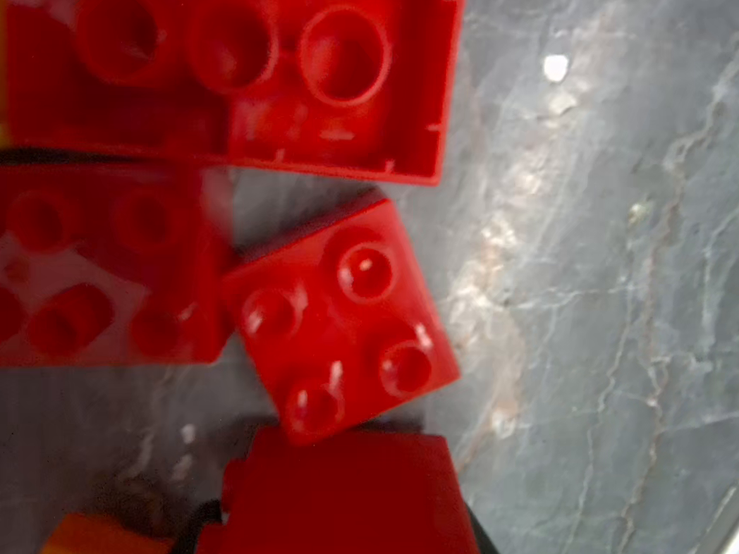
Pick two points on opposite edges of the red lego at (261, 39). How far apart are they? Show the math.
Physical size ≈ 6.3 cm
Edge pixels: (6, 14), (453, 59)
Apparent size = sqrt((453 - 6)^2 + (59 - 14)^2) = 449 px
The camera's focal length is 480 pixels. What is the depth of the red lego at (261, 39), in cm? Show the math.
Depth = focal length * physical size / apparent size = 480 * 6.3 / 449 = 6.7 cm
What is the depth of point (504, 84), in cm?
8.9
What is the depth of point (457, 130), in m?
0.090
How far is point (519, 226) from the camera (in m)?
0.094
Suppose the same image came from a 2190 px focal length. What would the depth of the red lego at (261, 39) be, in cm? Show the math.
Depth = focal length * physical size / apparent size = 2190 * 6.3 / 449 = 30.7 cm
